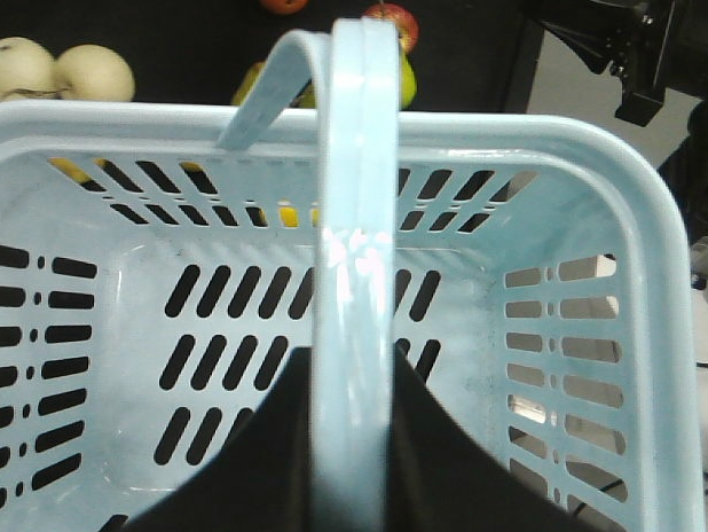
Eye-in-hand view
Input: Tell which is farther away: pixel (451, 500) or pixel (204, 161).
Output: pixel (204, 161)
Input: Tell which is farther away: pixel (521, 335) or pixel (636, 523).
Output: pixel (521, 335)
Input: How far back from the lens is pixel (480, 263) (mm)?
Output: 334
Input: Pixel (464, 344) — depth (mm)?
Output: 333
